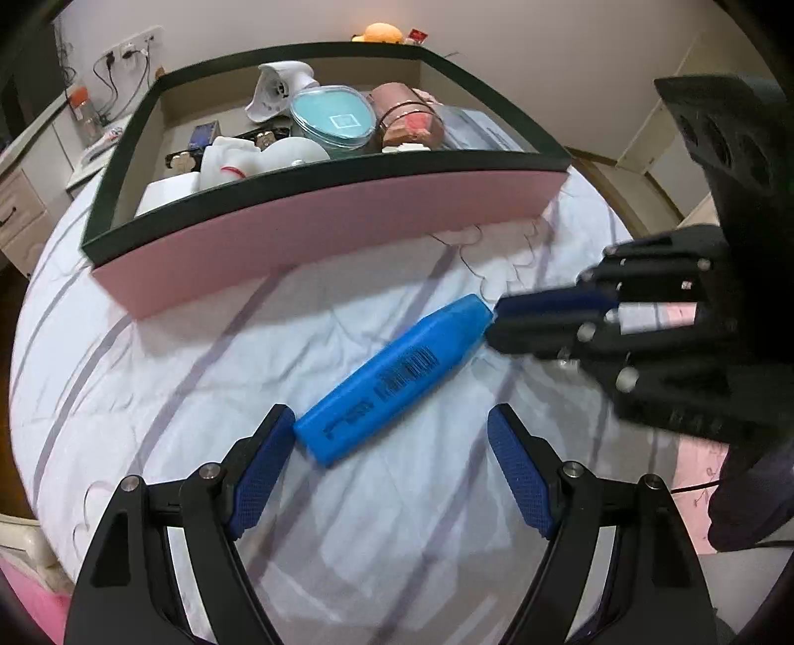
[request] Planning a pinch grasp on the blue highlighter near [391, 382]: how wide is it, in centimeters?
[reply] 2.5 centimeters
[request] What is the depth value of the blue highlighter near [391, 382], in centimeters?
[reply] 11.6 centimeters
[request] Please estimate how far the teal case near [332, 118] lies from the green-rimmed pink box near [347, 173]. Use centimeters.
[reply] 8.2 centimeters
